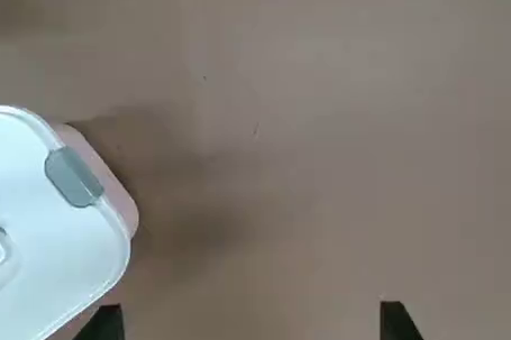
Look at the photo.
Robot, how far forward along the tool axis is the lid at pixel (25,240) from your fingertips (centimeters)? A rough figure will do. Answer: around 31cm
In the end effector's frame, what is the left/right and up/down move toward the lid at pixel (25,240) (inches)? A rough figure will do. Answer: left: 11in, then down: 3in
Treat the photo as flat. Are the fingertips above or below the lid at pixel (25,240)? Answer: below
